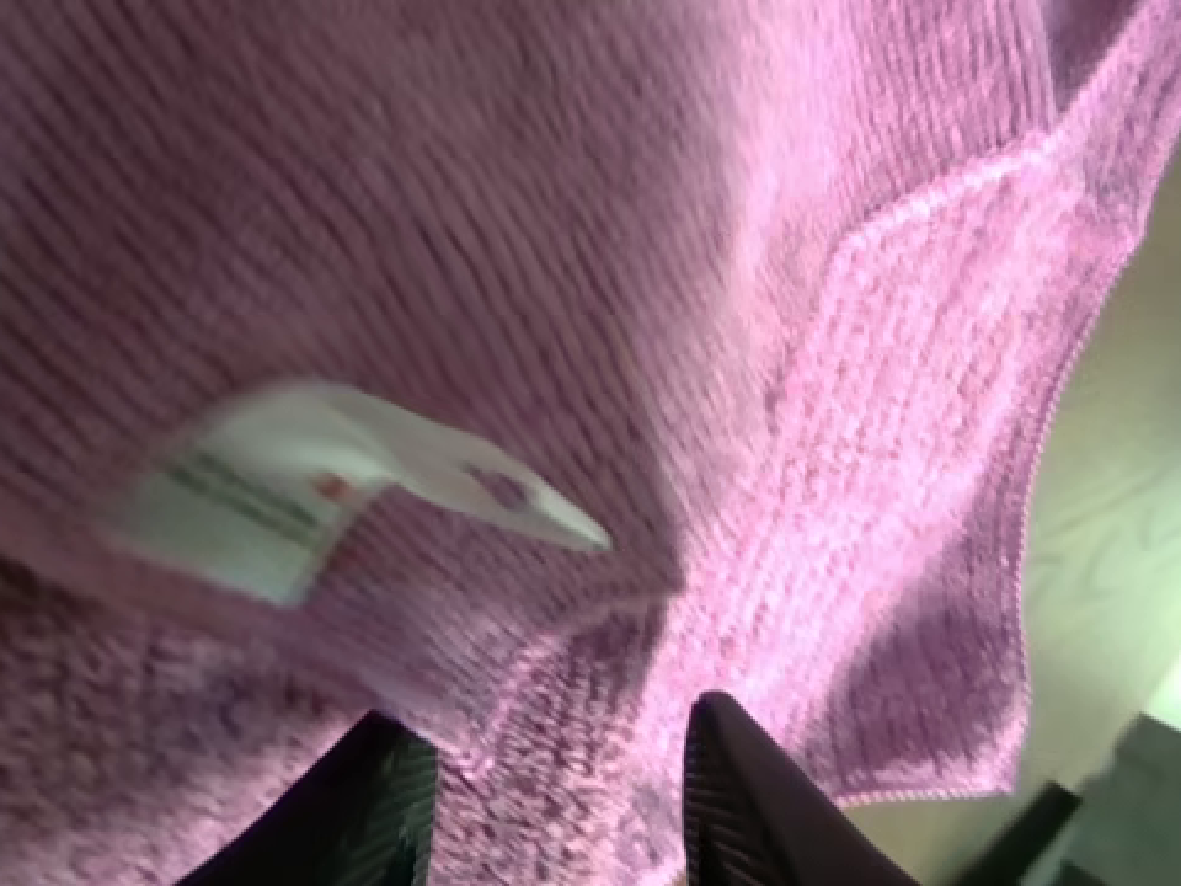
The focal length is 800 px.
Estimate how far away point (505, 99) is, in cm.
7.6
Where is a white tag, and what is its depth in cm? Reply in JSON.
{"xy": [239, 513], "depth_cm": 7.7}
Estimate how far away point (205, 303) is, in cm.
6.8
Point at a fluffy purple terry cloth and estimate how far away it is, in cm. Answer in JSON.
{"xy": [709, 242], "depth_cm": 9.6}
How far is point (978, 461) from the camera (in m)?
0.188
